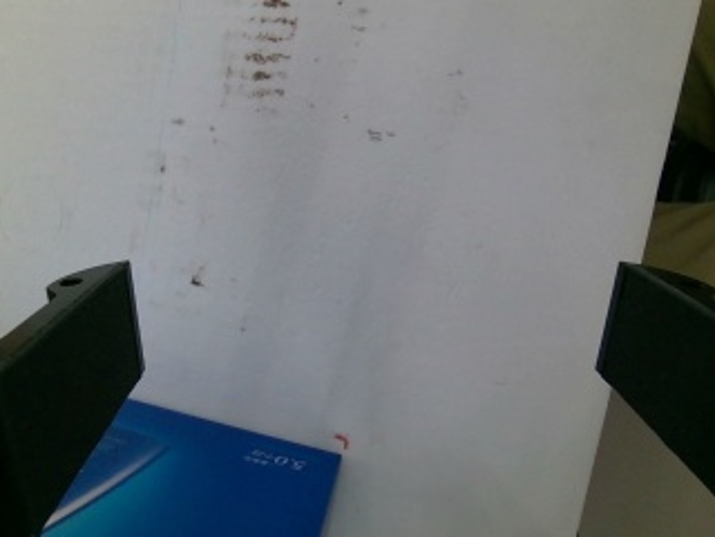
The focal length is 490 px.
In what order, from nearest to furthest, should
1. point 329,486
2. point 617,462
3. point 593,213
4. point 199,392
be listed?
point 329,486 → point 593,213 → point 199,392 → point 617,462

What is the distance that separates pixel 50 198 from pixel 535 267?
31.4 centimetres

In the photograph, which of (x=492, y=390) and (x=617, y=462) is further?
(x=617, y=462)

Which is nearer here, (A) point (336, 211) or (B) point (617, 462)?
(A) point (336, 211)

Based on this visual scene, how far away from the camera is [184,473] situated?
0.826ft

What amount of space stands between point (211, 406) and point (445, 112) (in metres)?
0.23

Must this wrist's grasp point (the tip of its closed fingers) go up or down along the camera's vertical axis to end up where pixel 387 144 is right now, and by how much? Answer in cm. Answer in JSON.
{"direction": "up", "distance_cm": 8.2}

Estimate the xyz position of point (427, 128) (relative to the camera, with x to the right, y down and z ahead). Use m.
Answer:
(0.041, -0.083, 0.291)

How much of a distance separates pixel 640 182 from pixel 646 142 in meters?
0.02

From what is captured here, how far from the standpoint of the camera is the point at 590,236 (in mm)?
286

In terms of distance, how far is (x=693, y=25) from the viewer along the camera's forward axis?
0.913ft

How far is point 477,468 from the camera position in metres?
0.30

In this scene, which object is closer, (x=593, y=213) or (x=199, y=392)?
(x=593, y=213)

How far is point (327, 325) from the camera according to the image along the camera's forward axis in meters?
0.30

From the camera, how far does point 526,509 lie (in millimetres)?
294

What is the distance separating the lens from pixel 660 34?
0.917 ft

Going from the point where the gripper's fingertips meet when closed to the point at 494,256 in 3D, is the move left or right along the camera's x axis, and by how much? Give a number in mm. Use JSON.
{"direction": "right", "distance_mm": 78}

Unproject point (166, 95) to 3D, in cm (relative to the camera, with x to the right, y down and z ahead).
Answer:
(-12.3, -11.1, 30.3)

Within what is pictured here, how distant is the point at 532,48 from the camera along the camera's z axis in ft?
0.94

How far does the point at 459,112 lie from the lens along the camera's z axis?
0.29 metres

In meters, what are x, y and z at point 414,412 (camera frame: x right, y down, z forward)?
(0.034, 0.088, 0.297)

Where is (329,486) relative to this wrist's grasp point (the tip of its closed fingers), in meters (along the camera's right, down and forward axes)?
(-0.018, 0.112, 0.151)

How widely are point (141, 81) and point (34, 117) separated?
8.1 centimetres

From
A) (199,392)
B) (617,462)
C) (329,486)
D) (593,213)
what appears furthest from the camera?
(617,462)

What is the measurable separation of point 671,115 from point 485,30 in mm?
114

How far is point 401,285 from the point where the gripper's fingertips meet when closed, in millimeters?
183

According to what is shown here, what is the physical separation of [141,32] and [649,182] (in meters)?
0.32
